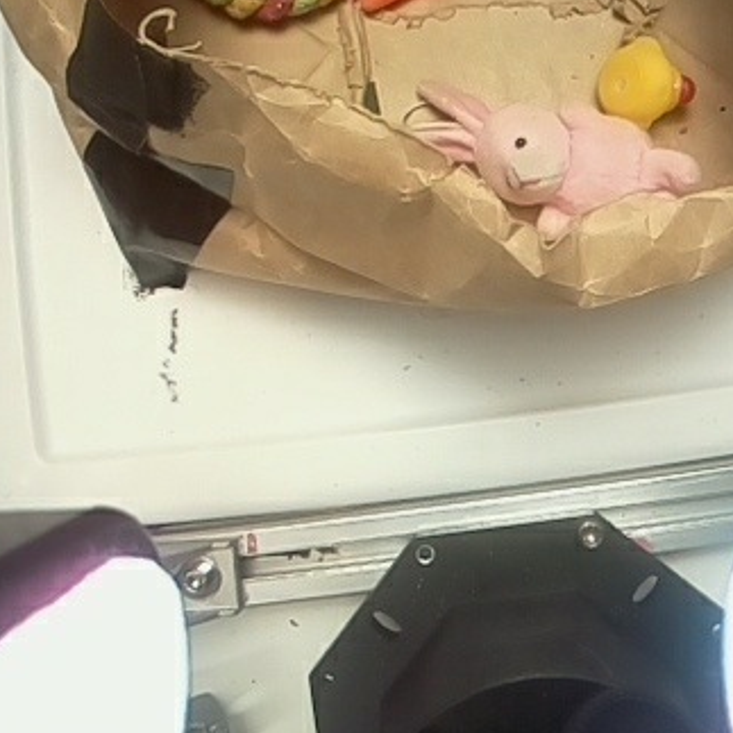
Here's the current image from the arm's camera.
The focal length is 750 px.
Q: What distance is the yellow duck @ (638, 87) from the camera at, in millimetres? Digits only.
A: 279
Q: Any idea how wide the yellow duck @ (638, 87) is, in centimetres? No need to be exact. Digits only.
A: 3
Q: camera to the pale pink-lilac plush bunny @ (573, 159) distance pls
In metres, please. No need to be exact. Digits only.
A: 0.28
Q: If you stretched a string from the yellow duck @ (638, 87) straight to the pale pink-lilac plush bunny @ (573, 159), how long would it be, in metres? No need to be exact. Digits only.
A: 0.04
